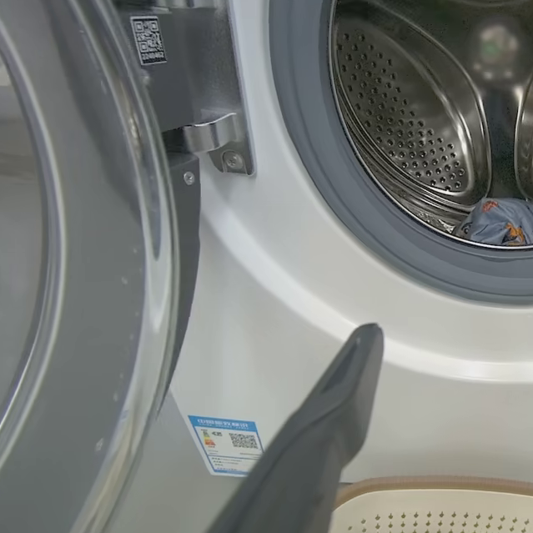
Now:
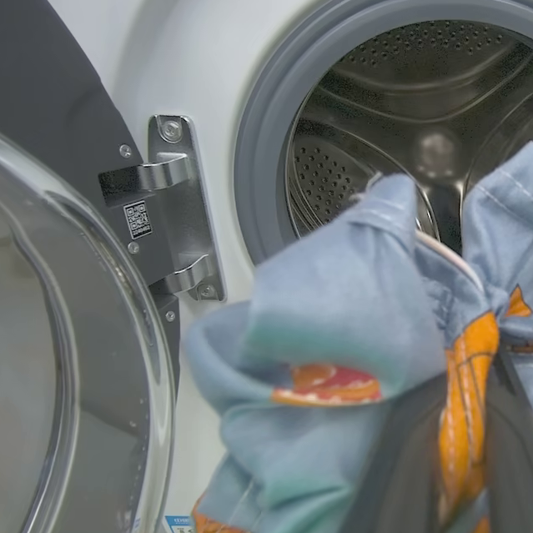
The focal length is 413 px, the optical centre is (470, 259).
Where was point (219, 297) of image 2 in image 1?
[248, 171]
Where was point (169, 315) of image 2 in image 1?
[188, 177]
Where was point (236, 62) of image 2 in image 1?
out of view
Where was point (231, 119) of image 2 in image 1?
out of view
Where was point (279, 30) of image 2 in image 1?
out of view
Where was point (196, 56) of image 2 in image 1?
out of view
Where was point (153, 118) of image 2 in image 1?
out of view
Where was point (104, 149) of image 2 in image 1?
out of view
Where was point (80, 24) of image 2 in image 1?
out of view
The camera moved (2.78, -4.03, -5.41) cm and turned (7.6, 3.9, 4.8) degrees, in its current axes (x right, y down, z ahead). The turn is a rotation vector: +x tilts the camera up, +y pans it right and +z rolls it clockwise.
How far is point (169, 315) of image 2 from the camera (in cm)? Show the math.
Same point in image 1: (188, 177)
Lens distortion: too large to triangulate
Depth ≈ 27.0 cm
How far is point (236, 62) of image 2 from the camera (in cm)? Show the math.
Same point in image 1: out of view, so can't triangulate
Depth ≈ 25.3 cm
